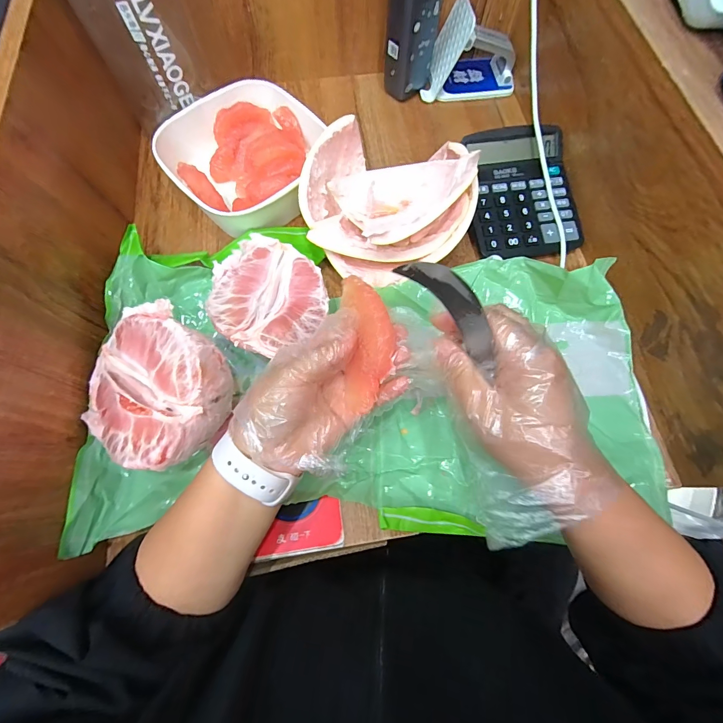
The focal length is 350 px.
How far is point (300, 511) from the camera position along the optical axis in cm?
30.0

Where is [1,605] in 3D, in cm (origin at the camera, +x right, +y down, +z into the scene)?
(-20.9, 14.2, 20.4)

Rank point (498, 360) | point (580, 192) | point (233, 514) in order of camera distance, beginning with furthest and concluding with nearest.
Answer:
point (580, 192) > point (233, 514) > point (498, 360)

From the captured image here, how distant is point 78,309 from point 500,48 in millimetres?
590

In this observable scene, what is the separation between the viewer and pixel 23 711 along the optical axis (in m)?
0.199

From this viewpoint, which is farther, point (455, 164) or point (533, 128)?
point (533, 128)

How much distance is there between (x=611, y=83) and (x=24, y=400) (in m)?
0.551

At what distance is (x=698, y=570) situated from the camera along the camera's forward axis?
0.203 metres

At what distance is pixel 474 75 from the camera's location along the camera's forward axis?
48.4 cm

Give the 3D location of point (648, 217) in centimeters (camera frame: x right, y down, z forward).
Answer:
(25.4, -12.7, 30.4)

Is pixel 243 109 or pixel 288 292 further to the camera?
pixel 243 109

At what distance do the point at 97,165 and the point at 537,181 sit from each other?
47.6 cm

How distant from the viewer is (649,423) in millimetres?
328

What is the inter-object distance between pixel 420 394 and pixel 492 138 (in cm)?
30.7

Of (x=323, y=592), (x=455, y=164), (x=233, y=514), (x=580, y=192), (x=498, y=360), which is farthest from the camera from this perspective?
(x=580, y=192)

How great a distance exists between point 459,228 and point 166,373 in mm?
292

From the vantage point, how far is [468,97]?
0.477 meters

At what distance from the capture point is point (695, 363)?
27.8cm

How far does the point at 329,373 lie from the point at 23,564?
0.224 m

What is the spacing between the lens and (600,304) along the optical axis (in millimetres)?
320

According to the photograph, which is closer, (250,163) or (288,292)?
(288,292)

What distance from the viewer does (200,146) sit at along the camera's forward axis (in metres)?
0.413

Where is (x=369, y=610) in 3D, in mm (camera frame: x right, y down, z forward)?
(6, 172, 239)
